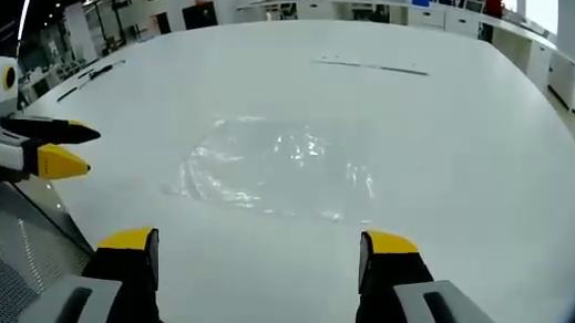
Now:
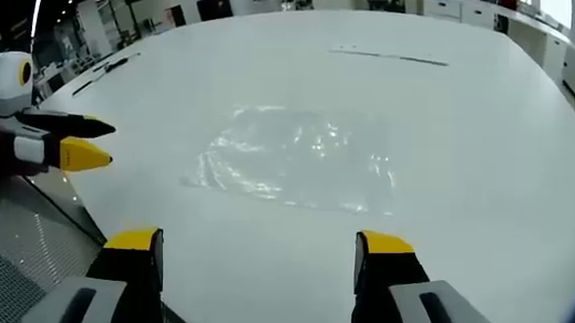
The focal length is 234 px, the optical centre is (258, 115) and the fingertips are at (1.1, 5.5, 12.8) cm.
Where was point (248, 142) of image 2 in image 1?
[228, 152]
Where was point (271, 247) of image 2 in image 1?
[251, 255]
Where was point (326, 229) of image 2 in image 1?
[308, 238]
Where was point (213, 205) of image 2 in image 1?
[193, 213]
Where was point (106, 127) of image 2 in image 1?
[91, 133]
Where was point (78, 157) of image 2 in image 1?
[55, 165]
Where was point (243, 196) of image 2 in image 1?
[223, 205]
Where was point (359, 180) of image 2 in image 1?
[339, 190]
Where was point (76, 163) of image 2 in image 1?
[54, 171]
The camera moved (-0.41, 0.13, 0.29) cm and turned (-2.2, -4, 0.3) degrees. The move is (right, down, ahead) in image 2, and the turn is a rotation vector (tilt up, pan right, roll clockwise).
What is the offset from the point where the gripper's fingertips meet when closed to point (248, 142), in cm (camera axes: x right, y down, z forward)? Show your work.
In image 1: (228, 152)
Lens distortion: small
Corrected for the turn = (228, 152) rotated by (2.2, 4, -0.3) degrees = (245, 143)
Shift in x = 245 - 248 = -3 px, too small to triangulate
Depth ≈ 31.7 cm
Right of the camera = (x - centre x) * depth / focal length = (248 - 258) * 31.7 / 234 = -1.4 cm
Down from the camera = (y - centre y) * depth / focal length = (142 - 115) * 31.7 / 234 = 3.7 cm
Offset = (right, down, depth) - fingertips = (-1.4, 3.7, 31.7) - (1.1, 5.5, 12.8) = (-2.5, -1.8, 18.9) cm
Is that point where the fingertips would close? no
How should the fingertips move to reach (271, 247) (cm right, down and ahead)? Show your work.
In image 1: (251, 255)
Lens distortion: too large to triangulate
Depth ≈ 18.5 cm
Right of the camera ≈ 1.2 cm
Down from the camera ≈ 11.8 cm
Offset = (right, down, depth) - fingertips = (1.2, 11.8, 18.5) - (1.1, 5.5, 12.8) = (0.1, 6.3, 5.7) cm
Is that point where the fingertips would close? no
